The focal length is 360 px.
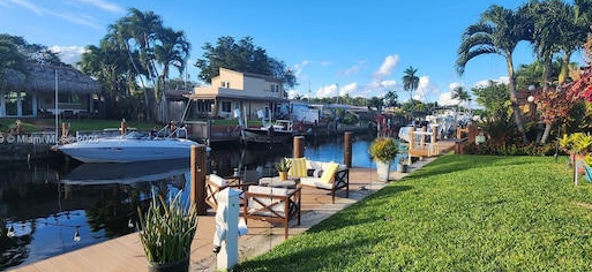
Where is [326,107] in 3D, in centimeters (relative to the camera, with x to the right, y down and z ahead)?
(406, -373, 4763)

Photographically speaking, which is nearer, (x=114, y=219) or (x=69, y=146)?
(x=114, y=219)

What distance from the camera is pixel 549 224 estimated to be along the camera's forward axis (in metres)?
4.27

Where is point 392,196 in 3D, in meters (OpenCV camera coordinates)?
(1.97, 1.23, 7.18)

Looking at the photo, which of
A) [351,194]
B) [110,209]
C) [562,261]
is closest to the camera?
[562,261]

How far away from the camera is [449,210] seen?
5.39 meters

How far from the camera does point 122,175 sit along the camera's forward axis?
1620 cm

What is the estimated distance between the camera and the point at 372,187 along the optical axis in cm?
913

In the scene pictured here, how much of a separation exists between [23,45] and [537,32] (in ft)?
182

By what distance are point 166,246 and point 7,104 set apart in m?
30.4

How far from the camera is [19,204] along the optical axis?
11.3 m

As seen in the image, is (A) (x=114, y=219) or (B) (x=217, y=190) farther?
(A) (x=114, y=219)

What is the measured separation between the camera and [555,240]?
3765mm

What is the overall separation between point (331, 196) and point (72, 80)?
2829cm

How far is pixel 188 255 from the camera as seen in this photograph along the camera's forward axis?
3871mm

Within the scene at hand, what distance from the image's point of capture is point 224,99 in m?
34.2

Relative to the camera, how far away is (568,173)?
25.3ft

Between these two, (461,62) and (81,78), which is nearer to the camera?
(461,62)

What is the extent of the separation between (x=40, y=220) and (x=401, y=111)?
57.4m

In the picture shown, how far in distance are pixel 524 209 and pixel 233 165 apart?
16795 millimetres

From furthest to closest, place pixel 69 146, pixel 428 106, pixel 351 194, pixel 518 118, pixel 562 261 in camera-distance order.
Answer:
pixel 428 106, pixel 69 146, pixel 518 118, pixel 351 194, pixel 562 261

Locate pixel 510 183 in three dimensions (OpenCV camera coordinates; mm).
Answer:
(4247, 947, 6840)

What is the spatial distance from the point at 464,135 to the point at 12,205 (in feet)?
70.8
